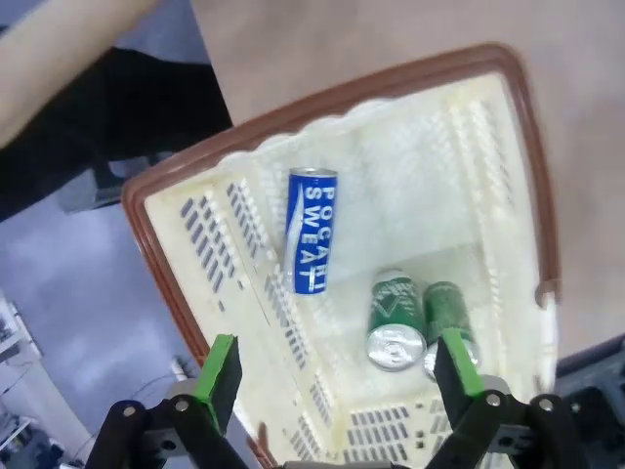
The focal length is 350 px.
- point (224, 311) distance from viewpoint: 283 mm
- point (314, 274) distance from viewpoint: 371 mm
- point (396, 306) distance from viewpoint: 305 mm
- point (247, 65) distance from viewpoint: 362 mm
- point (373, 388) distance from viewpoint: 456 mm
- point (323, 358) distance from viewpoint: 453 mm
